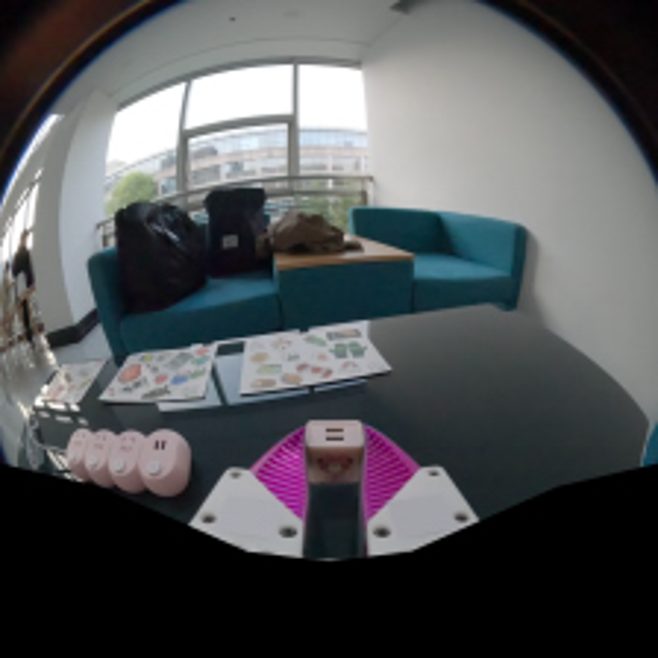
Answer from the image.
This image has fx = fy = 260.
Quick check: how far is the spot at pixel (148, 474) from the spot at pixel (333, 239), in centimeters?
81.1 cm
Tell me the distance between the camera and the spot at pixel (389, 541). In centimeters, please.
5.5 cm
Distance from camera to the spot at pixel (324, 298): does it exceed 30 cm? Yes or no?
yes
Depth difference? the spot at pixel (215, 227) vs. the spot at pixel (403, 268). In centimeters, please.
20.0 cm
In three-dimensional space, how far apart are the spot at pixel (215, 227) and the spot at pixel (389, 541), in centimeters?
120.2 cm
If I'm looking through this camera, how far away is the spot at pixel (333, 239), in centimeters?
82.2 cm
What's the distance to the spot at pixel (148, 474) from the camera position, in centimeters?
15.3 cm
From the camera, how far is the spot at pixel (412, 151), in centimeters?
160.5 cm
